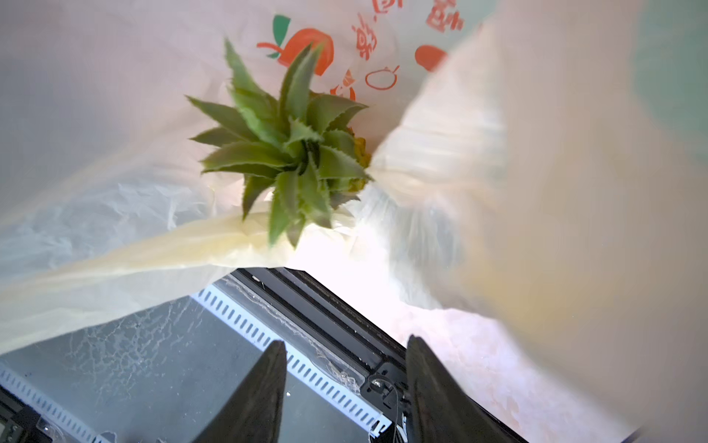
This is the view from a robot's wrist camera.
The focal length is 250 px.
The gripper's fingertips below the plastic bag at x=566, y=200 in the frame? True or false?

true

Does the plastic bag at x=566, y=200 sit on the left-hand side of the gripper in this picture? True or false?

false

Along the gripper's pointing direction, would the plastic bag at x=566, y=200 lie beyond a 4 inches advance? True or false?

true

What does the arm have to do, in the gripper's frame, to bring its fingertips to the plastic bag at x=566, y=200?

10.9 inches right / 1.5 inches down / 8.9 inches forward

